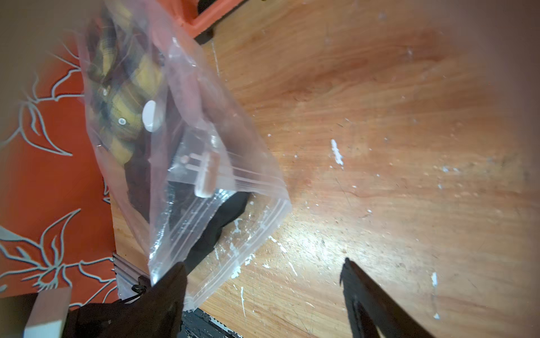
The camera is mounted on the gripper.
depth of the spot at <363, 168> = 199 mm
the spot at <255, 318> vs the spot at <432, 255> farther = the spot at <255, 318>
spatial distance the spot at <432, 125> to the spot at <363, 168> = 65 mm
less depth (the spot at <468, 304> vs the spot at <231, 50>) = the spot at <468, 304>
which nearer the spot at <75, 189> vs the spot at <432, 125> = the spot at <432, 125>
